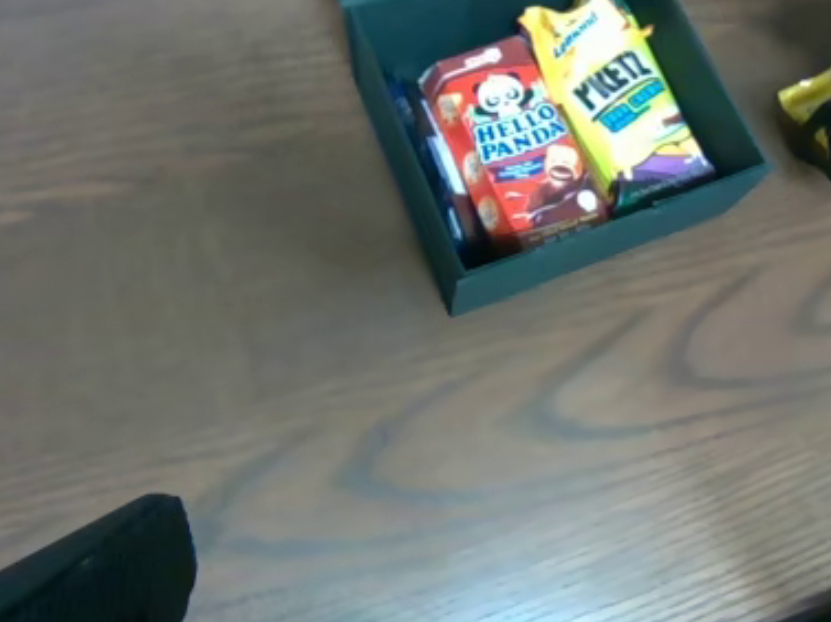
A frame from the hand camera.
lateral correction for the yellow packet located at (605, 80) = right
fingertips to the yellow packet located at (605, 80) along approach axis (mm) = 408
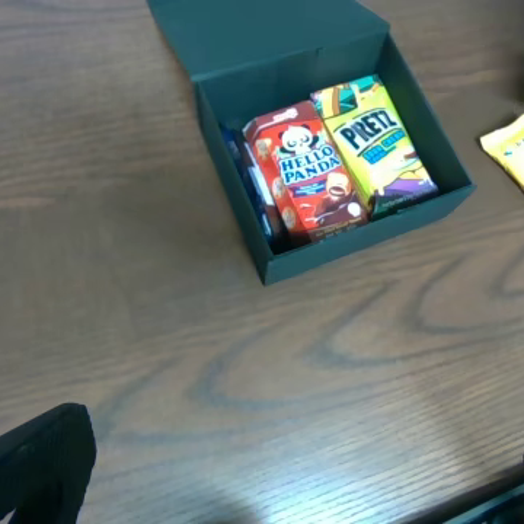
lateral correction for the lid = left
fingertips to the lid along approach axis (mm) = 433
